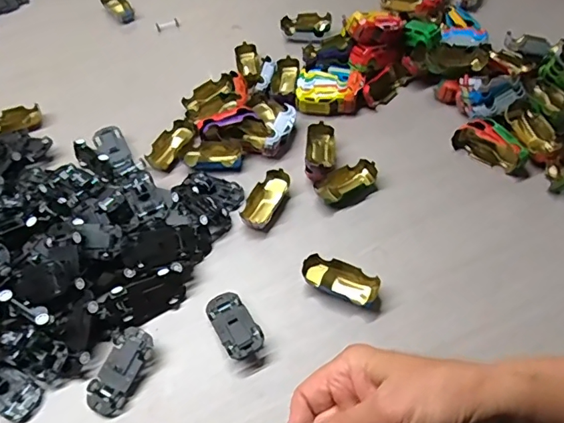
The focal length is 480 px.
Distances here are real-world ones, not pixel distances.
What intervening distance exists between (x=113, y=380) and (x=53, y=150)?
28.8 cm

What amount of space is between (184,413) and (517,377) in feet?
0.760

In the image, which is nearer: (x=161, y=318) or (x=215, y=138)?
(x=161, y=318)

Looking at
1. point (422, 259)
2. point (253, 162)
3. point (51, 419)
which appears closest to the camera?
point (51, 419)

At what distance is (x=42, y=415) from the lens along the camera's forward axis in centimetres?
36.7

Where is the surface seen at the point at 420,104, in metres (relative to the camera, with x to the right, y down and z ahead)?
(0.157, -0.121, 0.545)

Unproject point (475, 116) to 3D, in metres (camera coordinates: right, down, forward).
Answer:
(0.201, -0.098, 0.500)

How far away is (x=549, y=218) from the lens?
438 millimetres

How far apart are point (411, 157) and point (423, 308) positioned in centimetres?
17.1

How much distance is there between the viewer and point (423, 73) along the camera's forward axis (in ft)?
1.782

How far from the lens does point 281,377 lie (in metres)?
0.371

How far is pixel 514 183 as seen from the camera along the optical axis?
463 mm

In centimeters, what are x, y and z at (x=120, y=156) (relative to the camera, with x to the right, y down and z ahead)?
(-17.2, -5.8, 51.5)

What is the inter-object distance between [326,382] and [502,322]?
0.582 feet

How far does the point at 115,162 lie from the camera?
511 mm

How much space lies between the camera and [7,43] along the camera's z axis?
685 millimetres

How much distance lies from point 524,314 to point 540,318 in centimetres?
1.3

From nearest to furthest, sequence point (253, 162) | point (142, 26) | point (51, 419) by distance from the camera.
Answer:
point (51, 419) → point (253, 162) → point (142, 26)

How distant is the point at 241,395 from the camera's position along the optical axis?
1.197 feet

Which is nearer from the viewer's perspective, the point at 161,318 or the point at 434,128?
the point at 161,318

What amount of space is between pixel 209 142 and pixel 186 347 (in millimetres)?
222

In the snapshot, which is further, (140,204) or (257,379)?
(140,204)

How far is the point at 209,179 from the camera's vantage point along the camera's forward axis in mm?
487
